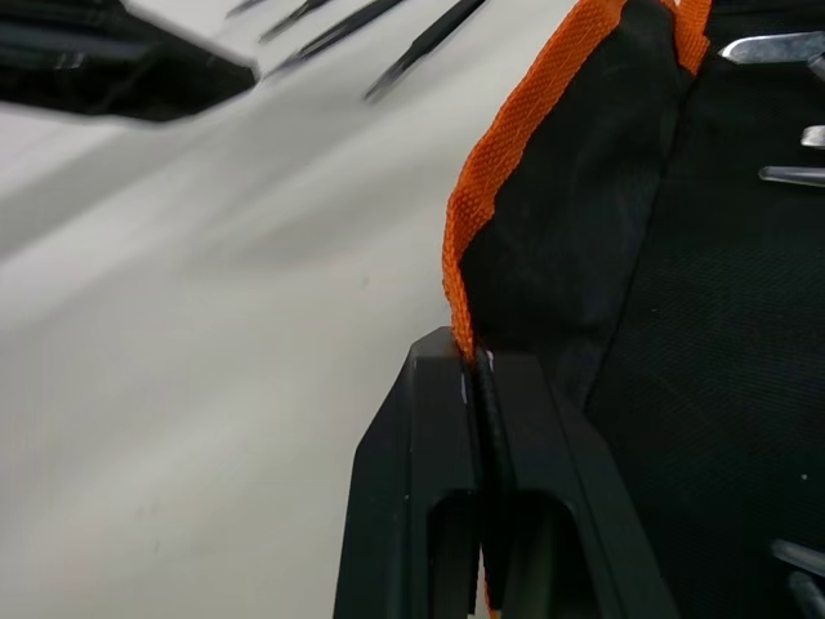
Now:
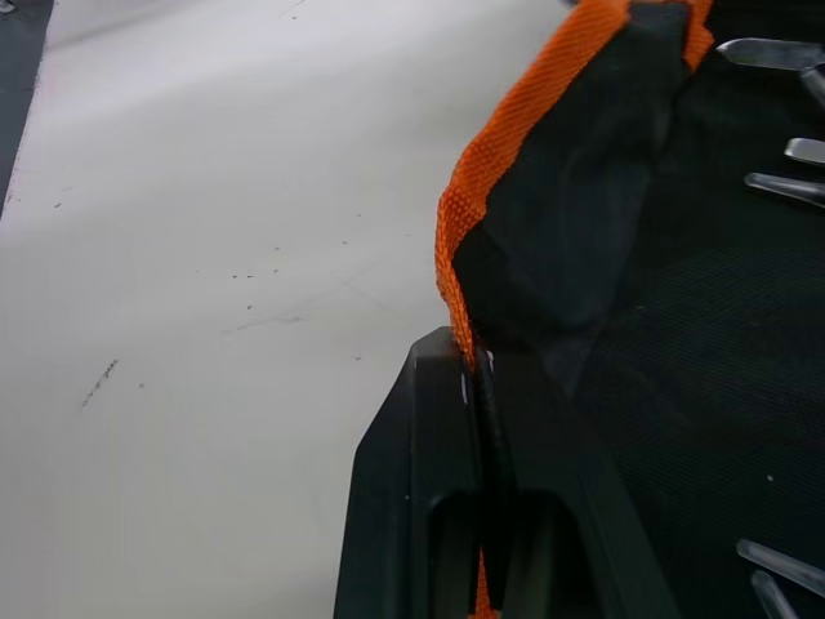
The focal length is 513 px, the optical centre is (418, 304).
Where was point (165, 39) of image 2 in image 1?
[70, 285]
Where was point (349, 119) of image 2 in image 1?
[239, 322]
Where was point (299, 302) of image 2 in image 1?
[212, 545]
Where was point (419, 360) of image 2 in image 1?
on the gripper
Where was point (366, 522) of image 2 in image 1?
on the gripper
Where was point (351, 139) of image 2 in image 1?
[242, 344]
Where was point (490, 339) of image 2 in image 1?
on the gripper
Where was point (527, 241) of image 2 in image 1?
moved
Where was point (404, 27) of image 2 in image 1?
[277, 213]
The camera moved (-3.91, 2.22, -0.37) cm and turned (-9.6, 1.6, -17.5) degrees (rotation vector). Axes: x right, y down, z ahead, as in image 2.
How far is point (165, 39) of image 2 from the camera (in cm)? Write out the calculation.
Same point in image 1: (70, 285)
Lens distortion: small
Corrected for the turn = (70, 285) rotated by (9.6, -1.6, 17.5) degrees = (72, 84)
Disparity in x = 72 - 165 = -93 px
Pixels from centre = 72 - 418 = -346 px
Depth = (focal length * move right - pixels from centre * move ahead) / disparity = (513 * (-3.91) - (-346) * (-0.37)) / (-93) = (-2005.83 - 128.02) / (-93) = -2133.85 / (-93) = 22.9 cm
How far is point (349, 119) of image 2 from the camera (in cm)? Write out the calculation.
Same point in image 1: (239, 322)
Lens distortion: small
Corrected for the turn = (239, 322) rotated by (9.6, -1.6, 17.5) degrees = (236, 178)
Disparity in x = 236 - 349 = -113 px
Pixels from centre = 236 - 418 = -182 px
Depth = (focal length * move right - pixels from centre * move ahead) / disparity = (513 * (-3.91) - (-182) * (-0.37)) / (-113) = (-2005.83 - 67.34) / (-113) = -2073.17 / (-113) = 18.3 cm
